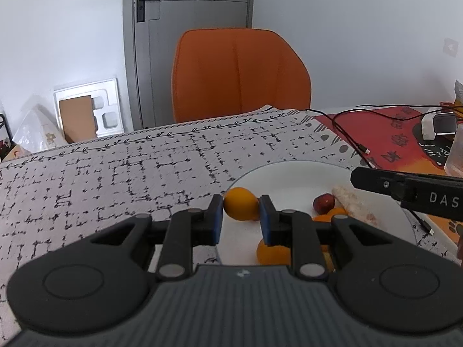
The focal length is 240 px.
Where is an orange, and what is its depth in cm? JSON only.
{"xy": [240, 202], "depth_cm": 14.3}
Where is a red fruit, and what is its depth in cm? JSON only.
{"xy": [324, 202], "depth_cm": 24.3}
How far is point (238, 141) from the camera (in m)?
0.380
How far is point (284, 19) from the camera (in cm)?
124.1
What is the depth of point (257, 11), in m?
1.462
